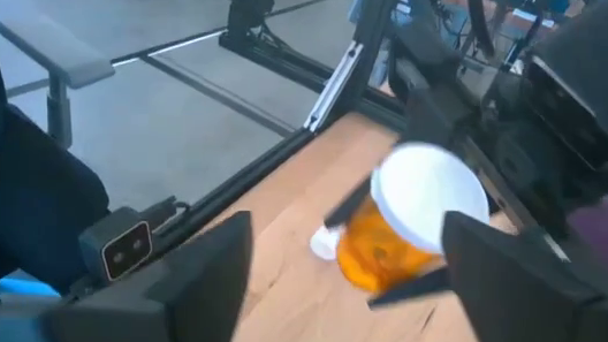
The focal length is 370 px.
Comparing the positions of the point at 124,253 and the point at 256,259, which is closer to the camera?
the point at 124,253

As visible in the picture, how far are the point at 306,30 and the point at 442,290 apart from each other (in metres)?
2.91

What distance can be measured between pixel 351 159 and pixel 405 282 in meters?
0.36

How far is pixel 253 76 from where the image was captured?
7.321 feet

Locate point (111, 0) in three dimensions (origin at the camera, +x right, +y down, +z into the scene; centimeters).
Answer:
(-137.9, -122.1, 269.6)

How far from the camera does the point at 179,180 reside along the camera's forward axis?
57.30 inches

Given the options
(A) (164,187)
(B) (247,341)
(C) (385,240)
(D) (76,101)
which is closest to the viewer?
(C) (385,240)

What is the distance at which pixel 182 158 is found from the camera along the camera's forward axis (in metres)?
1.55

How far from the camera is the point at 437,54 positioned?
185 mm

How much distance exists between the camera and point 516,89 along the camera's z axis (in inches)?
6.31

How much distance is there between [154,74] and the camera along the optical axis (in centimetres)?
204.0

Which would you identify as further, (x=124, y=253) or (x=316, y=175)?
(x=316, y=175)

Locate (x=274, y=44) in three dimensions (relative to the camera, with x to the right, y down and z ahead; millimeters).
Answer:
(-52, -228, 676)

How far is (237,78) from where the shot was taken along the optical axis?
2.17m

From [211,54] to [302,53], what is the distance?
6.021ft

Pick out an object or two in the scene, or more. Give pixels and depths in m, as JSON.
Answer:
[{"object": "bottle", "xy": [389, 244], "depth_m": 0.150}]

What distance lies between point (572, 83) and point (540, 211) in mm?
65

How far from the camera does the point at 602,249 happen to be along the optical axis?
1.279 feet
